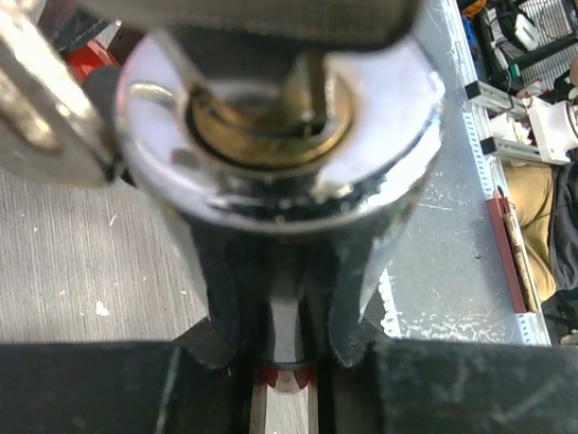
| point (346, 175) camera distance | 5.1 cm |
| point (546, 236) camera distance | 104.7 cm |
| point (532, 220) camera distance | 103.3 cm |
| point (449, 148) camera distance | 69.2 cm |
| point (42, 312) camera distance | 26.1 cm |
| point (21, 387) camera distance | 3.2 cm |
